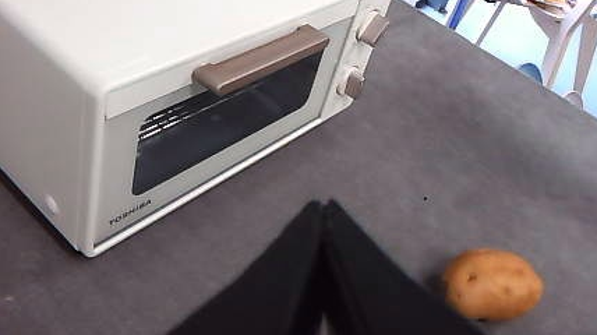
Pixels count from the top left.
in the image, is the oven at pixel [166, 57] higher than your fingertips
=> Yes.
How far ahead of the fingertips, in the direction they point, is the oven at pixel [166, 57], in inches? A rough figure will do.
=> Approximately 13 in.
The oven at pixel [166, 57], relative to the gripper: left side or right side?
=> Left.
